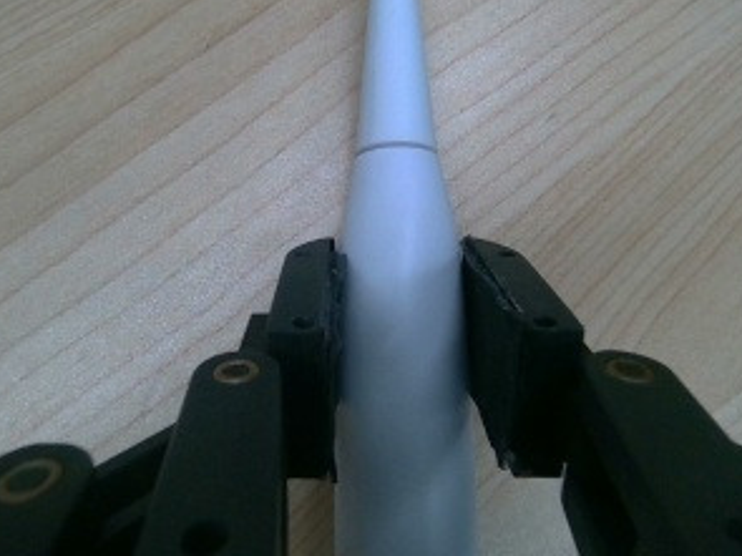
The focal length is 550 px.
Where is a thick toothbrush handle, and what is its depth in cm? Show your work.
Pixel: (401, 366)
Endpoints: (345, 254), (459, 254)
Apparent size = 459 - 345 = 114 px
Real size ≈ 1.9 cm
Distance = focal length · real size / apparent size = 550 · 1.9 / 114 = 9.2 cm
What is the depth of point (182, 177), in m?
0.113
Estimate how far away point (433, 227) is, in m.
0.090
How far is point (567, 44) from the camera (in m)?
0.124
